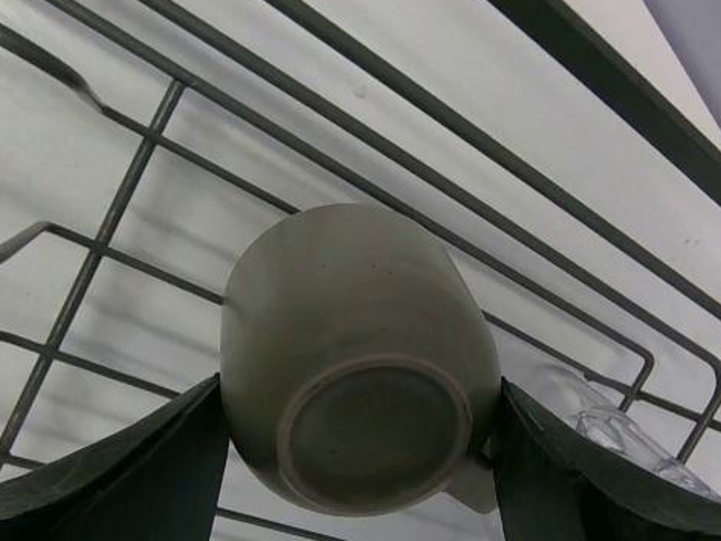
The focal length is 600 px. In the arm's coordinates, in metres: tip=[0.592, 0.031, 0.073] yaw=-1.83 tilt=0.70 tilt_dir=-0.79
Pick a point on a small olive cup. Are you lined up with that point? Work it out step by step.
Small olive cup: at (358, 359)
Spot straight below the gripper: (358, 392)
Offset right in the image ≈ -0.010 m
Offset up in the image ≈ 0.020 m
Image right, in the arm's axes = (cos(yaw), sin(yaw)) = (cos(-1.83), sin(-1.83)) = (-0.256, -0.967)
Image up, in the arm's axes = (-sin(yaw), cos(yaw)) = (0.967, -0.256)
Move = offset right × image right + offset up × image up = -0.010 × (-0.256, -0.967) + 0.020 × (0.967, -0.256) = (0.022, 0.005) m
Target = tip + move = (0.592, 0.031) + (0.022, 0.005) = (0.614, 0.036) m
Distance to move = √(0.022² + 0.005²) = 0.023 m
Lined up (within 0.02 m)? 0.023 ≥ 0.02, so no
